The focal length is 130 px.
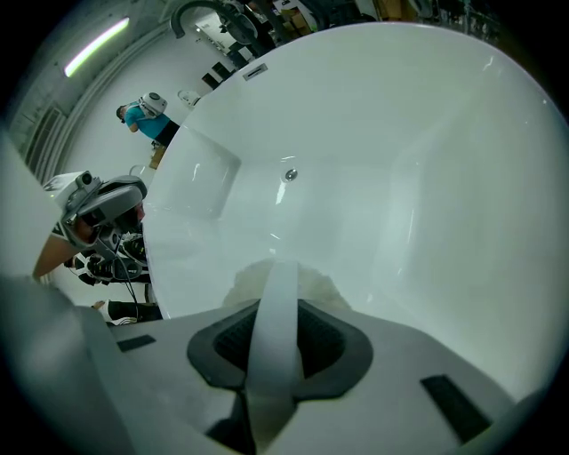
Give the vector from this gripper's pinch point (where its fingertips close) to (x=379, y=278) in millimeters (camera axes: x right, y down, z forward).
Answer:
(307, 93, 266)

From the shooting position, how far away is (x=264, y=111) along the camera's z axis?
45.4 cm

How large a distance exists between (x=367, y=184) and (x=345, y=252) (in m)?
0.28

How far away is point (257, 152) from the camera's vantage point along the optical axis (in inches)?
28.83

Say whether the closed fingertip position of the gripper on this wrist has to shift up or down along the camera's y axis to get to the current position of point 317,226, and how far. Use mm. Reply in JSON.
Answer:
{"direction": "up", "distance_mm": 81}

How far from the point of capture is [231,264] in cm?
70.0

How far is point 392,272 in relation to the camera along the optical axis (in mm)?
353

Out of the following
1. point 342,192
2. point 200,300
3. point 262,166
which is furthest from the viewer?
point 262,166

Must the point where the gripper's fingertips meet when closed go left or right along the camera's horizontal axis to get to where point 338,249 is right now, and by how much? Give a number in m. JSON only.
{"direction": "right", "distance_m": 0.194}

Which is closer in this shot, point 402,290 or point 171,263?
point 402,290

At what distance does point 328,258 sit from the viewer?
0.47 m

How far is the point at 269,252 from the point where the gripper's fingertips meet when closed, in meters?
0.50

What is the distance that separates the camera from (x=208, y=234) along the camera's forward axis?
0.82 meters

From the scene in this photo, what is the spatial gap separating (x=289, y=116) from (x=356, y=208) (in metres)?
0.45

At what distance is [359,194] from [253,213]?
51.2 cm

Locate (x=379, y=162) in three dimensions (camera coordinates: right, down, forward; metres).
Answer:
(0.367, -0.281, 0.433)

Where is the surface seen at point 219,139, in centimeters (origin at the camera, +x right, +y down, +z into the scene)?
(-43.6, -61.0, 72.5)

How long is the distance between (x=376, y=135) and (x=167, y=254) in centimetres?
122.0

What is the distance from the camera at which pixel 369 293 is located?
1.238 feet

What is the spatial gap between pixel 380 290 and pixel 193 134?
1297mm

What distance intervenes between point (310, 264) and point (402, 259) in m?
0.32

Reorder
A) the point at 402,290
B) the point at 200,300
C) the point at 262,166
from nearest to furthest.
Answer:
the point at 402,290, the point at 200,300, the point at 262,166

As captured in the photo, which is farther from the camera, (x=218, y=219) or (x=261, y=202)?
(x=218, y=219)

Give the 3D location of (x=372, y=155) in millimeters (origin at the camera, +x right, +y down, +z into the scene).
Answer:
(342, -308, 440)

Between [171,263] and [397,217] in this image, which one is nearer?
[397,217]

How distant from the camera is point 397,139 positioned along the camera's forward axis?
0.33 m

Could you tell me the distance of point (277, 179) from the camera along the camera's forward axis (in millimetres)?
672
